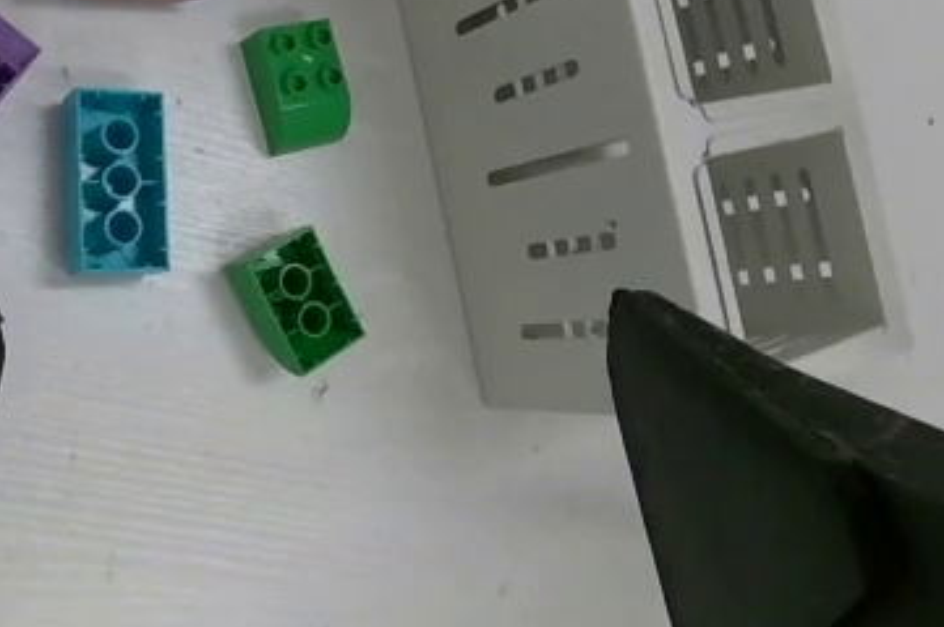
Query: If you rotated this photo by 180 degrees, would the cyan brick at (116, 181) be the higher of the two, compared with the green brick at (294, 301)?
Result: no
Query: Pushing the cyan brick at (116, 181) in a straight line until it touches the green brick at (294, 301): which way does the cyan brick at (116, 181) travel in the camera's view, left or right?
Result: right
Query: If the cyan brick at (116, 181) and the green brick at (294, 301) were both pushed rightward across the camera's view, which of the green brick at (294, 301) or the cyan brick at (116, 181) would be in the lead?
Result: the green brick
